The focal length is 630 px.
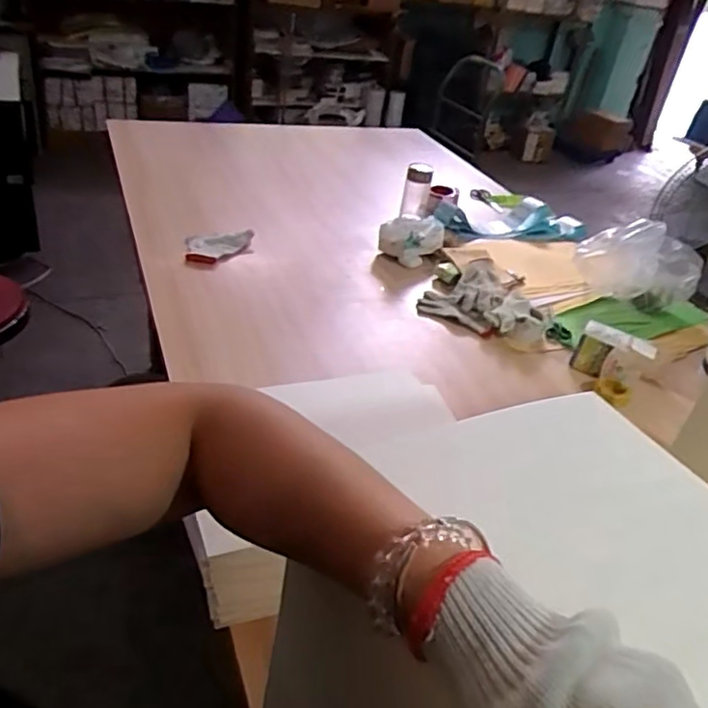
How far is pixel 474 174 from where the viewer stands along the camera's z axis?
2036mm

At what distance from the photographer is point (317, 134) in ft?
7.387

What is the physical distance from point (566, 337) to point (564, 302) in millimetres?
152

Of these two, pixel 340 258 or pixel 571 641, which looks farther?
pixel 340 258

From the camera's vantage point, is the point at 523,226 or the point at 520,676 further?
the point at 523,226

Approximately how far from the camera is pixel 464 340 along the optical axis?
126.5 cm

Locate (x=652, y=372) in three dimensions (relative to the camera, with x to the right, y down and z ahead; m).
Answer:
(0.576, 0.036, 1.213)

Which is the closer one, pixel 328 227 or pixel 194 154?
pixel 328 227

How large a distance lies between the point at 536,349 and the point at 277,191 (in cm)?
86.4

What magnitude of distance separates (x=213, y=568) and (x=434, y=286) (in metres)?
0.907

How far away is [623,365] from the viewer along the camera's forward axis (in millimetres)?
1166

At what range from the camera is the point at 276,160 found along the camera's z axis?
1.985m

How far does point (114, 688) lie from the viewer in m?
1.369

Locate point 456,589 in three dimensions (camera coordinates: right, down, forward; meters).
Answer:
(0.043, 0.098, 0.262)

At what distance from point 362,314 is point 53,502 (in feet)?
3.345

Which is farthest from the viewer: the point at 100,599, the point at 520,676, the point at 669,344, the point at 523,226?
the point at 523,226

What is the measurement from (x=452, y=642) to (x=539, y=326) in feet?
3.523

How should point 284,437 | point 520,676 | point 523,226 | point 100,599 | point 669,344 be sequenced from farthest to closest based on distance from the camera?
point 523,226
point 100,599
point 669,344
point 284,437
point 520,676

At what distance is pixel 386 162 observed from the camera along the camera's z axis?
210.0 centimetres

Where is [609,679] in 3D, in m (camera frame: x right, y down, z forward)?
(0.092, 0.118, 0.228)

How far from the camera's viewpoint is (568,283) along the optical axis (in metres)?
1.438

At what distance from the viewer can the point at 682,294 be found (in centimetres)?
143.9

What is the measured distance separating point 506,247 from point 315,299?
1.858 feet
